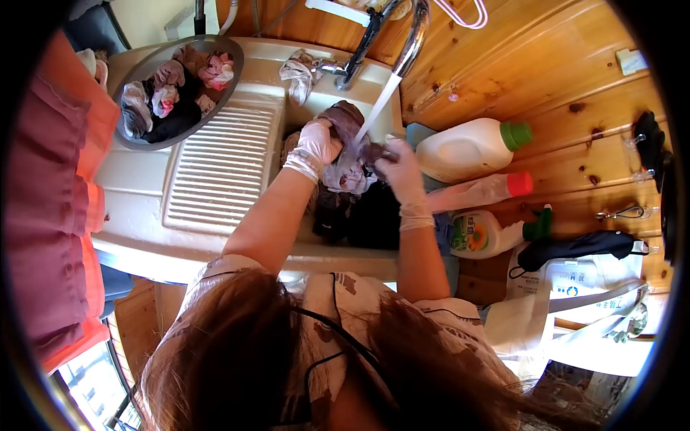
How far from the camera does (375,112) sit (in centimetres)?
32.7

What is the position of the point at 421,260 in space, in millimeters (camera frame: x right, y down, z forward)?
(136, 83, 350)

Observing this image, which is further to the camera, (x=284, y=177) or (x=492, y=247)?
(x=492, y=247)

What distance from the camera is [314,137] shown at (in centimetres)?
35.7

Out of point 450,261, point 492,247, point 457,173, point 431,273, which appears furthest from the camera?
point 450,261

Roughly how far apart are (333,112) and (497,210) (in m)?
0.431

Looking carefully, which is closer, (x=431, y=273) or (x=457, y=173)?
(x=431, y=273)

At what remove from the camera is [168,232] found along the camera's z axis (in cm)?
36.6

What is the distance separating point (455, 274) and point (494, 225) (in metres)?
0.181

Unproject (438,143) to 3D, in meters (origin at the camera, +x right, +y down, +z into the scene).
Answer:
(0.197, -0.136, 0.396)

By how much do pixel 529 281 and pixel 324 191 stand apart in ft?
1.844

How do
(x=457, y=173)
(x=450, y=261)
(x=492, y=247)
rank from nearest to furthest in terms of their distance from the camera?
(x=492, y=247) < (x=457, y=173) < (x=450, y=261)

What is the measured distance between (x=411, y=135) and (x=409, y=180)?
212 millimetres

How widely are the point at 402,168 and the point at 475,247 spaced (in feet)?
0.840

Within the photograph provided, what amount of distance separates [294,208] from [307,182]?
48mm

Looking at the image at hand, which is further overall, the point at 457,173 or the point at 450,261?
the point at 450,261

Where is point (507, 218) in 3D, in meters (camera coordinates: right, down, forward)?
(0.389, 0.018, 0.406)

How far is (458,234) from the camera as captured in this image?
1.599ft

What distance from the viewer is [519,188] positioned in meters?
0.290

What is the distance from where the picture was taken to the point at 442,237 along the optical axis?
49.4 cm

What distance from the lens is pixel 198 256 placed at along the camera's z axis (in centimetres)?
38.3

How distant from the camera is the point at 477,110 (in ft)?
1.316

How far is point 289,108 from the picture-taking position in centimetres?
57.0
